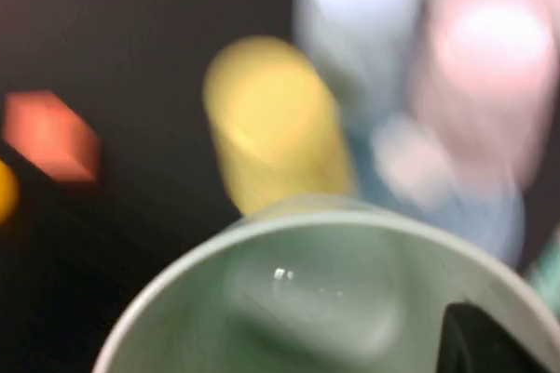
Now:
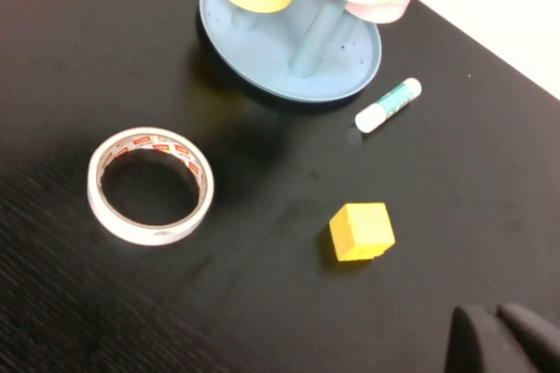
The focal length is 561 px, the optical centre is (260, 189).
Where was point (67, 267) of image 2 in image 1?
out of view
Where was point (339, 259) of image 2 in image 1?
out of view
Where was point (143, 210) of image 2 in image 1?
out of view
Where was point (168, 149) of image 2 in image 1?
out of view
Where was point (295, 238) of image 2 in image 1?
out of view
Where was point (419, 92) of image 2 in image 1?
out of view
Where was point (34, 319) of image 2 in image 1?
out of view
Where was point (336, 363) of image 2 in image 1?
out of view
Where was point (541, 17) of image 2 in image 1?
out of view
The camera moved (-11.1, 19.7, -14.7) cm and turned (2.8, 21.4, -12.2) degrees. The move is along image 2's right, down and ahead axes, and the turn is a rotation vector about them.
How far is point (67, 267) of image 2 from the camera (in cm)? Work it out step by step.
Match in image 1: out of view, so can't triangulate
Depth ≈ 39.3 cm
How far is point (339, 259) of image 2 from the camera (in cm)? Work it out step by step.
Match in image 1: out of view, so can't triangulate
Depth ≈ 47.8 cm
